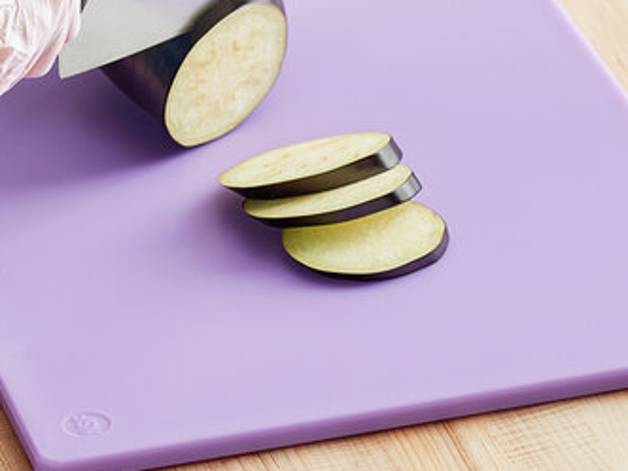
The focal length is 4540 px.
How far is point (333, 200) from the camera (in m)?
2.254
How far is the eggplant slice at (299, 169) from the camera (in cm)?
227.3
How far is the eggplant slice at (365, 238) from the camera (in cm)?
226.1
